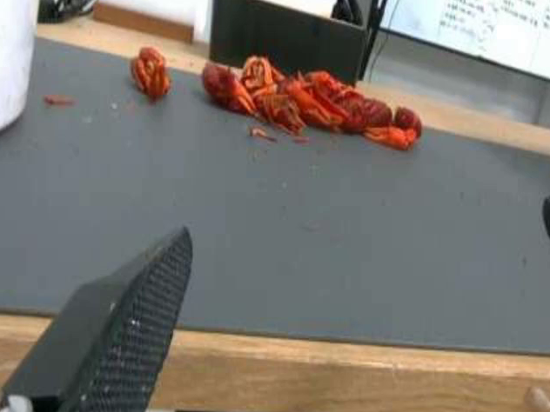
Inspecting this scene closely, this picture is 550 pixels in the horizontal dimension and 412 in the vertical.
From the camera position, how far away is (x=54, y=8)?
23.44 inches

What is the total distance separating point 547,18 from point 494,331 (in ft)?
9.979

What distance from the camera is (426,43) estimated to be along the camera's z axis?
8.553 ft

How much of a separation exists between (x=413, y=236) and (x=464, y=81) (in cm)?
304.5

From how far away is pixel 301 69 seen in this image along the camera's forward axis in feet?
2.112

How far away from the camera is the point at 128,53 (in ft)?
1.784

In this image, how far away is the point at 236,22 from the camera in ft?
1.998

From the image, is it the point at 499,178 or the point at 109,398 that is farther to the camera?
the point at 499,178

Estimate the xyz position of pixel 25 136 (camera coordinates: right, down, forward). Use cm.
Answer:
(-14.8, -3.2, 27.2)

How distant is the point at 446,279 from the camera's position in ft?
0.750

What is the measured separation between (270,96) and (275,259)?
0.740 ft

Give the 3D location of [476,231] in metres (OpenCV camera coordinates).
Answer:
(0.148, 0.014, 0.295)

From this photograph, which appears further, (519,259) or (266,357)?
(519,259)

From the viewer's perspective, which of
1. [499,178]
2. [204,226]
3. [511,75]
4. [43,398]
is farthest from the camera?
[511,75]

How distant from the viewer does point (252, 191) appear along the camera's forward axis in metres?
0.274

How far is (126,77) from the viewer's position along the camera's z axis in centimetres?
43.5

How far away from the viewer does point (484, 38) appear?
2.575 meters

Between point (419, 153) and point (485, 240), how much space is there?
0.171 m

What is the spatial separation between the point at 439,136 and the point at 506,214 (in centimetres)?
21.4

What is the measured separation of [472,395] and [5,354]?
178 millimetres

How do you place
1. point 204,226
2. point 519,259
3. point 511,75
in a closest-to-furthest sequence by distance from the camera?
point 204,226
point 519,259
point 511,75

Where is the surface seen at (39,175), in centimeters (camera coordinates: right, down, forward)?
(-12.1, -1.2, 23.6)

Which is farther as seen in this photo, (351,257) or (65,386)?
(351,257)
